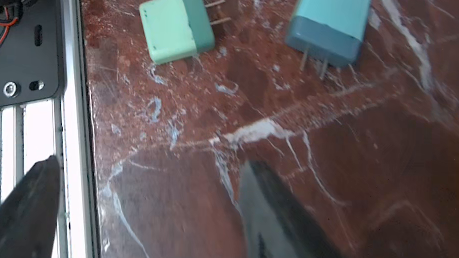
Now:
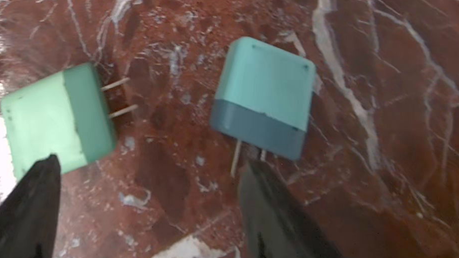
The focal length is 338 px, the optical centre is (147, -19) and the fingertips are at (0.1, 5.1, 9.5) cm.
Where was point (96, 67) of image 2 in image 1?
out of view
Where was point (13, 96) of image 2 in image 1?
[147, 3]
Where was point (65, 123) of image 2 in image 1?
[182, 20]
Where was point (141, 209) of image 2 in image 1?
[230, 95]
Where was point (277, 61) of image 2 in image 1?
out of view
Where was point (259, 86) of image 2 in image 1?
[323, 6]
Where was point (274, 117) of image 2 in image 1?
[334, 28]
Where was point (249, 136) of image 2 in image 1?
[314, 40]
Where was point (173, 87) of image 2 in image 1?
[256, 16]
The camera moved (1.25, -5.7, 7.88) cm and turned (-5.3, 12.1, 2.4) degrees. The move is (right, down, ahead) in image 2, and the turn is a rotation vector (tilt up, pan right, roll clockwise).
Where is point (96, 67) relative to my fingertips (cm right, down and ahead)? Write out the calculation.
In image 1: out of view, so can't triangulate
Depth ≈ 18.8 cm
Right of the camera ≈ -2.8 cm
Down from the camera ≈ 4.4 cm
From the fingertips = (right, down, depth) - fingertips = (-2.8, 4.4, 18.8) - (0.1, 5.1, 9.5) = (-2.9, -0.7, 9.3) cm
Between the fingers? no
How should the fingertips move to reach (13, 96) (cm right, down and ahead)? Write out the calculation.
In image 1: (147, 3)
Lens distortion: small
Corrected for the turn = (147, 3) rotated by (5.3, -12.1, -2.4) degrees = (75, -27)
Disparity in y = -27 - 96 = -123 px
Pixels from centre = -27 - (-19) = -8 px
Depth = (focal length × move down - pixels from centre × move ahead) / disparity = (338 × (-5.7) - (-8) × 7.88) / (-123) = (-1926.6 - (-63.04)) / (-123) = -1863.56 / (-123) = 15.2 cm
Right of the camera ≈ -6.0 cm
Down from the camera ≈ 4.8 cm
From the fingertips = (right, down, depth) - fingertips = (-6.0, 4.8, 15.2) - (0.1, 5.1, 9.5) = (-6.1, -0.3, 5.7) cm
Between the fingers? no
